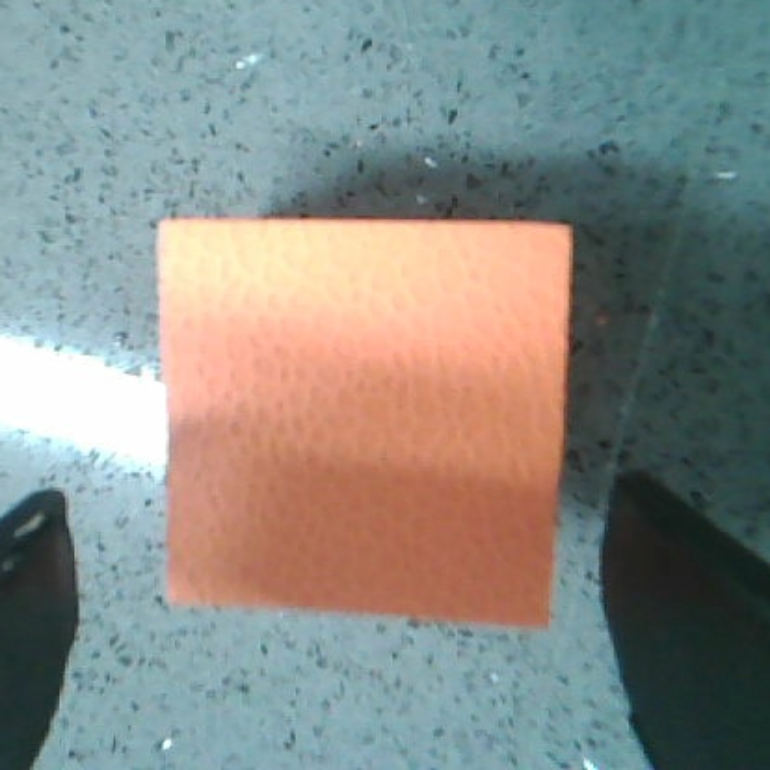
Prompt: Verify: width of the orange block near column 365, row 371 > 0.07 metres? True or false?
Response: False.

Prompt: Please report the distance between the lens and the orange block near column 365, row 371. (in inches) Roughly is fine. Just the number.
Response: 5

